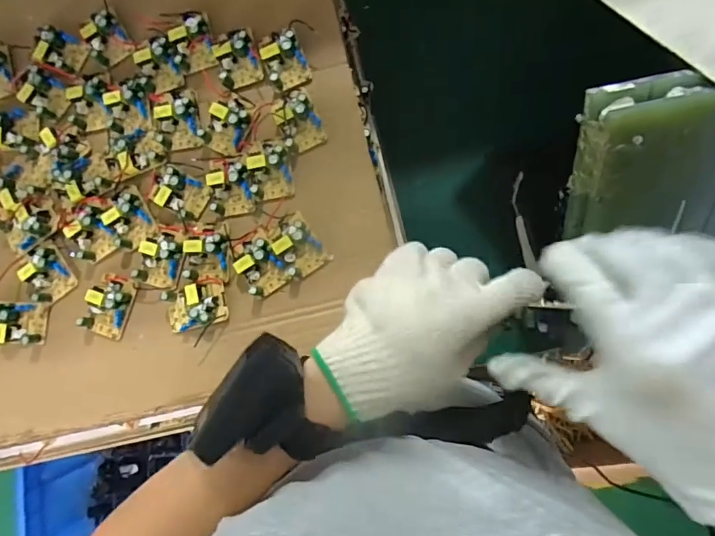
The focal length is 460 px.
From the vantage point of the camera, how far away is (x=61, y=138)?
0.406 metres

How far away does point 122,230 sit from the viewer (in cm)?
39.5

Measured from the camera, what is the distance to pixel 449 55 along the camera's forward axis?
0.480 m

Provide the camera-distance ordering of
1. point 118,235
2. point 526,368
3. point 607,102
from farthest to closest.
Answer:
point 118,235, point 607,102, point 526,368

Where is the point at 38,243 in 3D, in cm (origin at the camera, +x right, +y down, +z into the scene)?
(-27.6, -2.1, 39.8)

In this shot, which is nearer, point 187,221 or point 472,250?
point 187,221

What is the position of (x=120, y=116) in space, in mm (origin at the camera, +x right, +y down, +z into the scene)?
(-208, -133, 404)

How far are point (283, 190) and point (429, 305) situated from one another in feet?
0.604

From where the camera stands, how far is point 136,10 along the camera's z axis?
1.380 ft

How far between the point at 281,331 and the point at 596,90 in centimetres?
28.9

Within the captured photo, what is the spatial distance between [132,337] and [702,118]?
449 mm

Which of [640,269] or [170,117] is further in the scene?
[170,117]

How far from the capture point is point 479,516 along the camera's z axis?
216 millimetres

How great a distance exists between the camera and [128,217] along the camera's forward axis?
0.395 m

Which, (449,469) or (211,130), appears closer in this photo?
(449,469)

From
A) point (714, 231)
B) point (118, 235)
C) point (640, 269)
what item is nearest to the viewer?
point (640, 269)

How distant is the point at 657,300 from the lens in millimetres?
203

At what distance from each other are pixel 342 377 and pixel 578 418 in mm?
126

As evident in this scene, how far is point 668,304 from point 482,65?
0.361 metres

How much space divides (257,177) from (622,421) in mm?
309

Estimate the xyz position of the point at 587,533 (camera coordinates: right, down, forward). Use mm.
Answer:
(101, 117, 202)

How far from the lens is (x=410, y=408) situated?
334 millimetres

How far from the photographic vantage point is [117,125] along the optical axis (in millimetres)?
404
